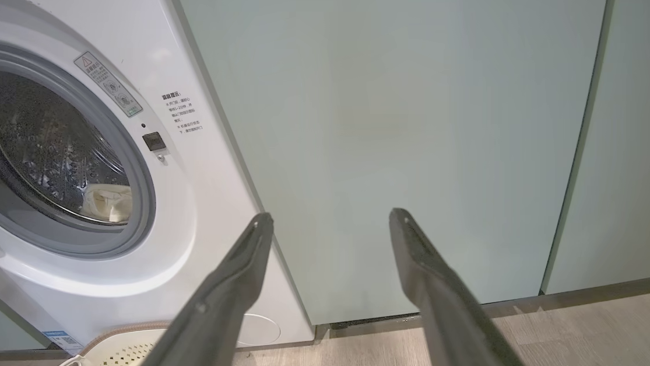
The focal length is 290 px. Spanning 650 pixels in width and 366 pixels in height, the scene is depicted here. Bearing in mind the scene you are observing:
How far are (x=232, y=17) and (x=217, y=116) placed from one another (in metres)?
0.107

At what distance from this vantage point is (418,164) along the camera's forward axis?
0.357 meters

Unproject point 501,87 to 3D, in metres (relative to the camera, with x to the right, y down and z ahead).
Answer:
(0.195, -0.105, 0.306)

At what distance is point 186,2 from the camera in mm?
270

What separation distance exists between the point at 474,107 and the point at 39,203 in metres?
0.719

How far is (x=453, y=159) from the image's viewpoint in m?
0.353

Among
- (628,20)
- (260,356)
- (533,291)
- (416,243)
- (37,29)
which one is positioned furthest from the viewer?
(260,356)

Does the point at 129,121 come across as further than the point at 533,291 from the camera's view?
No

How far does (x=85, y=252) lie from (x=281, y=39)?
0.495 metres

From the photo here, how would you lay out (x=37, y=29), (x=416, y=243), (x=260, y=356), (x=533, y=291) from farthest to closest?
(x=260, y=356), (x=533, y=291), (x=37, y=29), (x=416, y=243)

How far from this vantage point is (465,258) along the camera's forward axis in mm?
443

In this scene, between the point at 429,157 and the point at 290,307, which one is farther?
the point at 290,307

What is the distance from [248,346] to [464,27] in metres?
0.690

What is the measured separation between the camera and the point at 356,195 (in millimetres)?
382

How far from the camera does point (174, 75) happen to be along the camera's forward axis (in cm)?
30.6

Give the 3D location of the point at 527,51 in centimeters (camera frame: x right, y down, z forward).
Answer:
(21.0, -13.7, 28.4)

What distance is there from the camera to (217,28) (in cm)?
28.2

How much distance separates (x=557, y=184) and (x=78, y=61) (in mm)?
611

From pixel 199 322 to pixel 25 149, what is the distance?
1.974 feet

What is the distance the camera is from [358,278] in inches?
18.41

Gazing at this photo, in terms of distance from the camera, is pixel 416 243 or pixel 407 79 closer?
pixel 416 243

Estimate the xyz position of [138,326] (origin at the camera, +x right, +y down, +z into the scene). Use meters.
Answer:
(-0.364, 0.280, 0.553)

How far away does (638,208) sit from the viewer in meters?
0.381
